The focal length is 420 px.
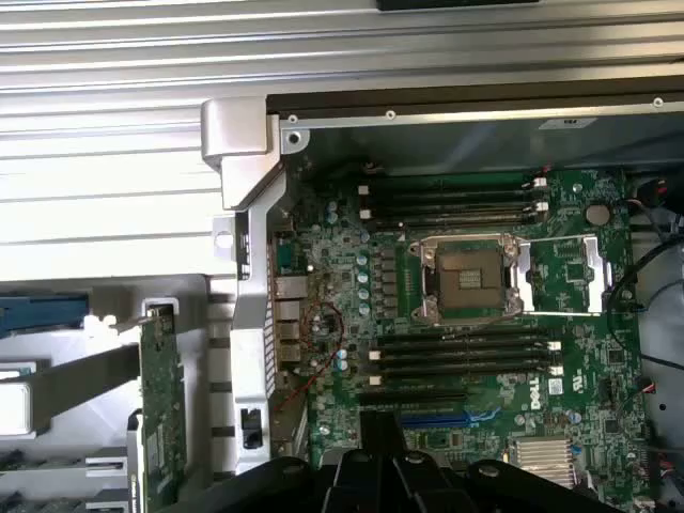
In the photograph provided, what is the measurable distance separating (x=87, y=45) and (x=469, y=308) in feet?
1.400

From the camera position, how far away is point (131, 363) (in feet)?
1.183

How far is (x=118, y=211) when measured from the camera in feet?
1.271

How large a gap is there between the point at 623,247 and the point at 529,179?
0.334 feet

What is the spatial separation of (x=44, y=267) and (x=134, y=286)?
8.9 cm

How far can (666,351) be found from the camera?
1.163ft

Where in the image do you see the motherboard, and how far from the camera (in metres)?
(482, 320), 0.359 metres

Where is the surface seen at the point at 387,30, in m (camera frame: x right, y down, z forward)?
(0.043, -0.213, 0.385)

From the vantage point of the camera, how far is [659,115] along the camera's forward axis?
0.731 feet

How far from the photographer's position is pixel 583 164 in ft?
1.153

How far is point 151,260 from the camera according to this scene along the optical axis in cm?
38.4

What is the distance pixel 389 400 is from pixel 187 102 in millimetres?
324

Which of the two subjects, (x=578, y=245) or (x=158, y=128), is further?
(x=158, y=128)

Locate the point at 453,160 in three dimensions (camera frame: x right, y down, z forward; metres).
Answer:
(0.090, -0.081, 0.337)

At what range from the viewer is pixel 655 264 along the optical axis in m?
0.359

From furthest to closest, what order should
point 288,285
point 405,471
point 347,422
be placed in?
point 347,422, point 288,285, point 405,471

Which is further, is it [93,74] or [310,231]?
[93,74]

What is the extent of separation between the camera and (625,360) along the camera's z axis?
35.6 cm
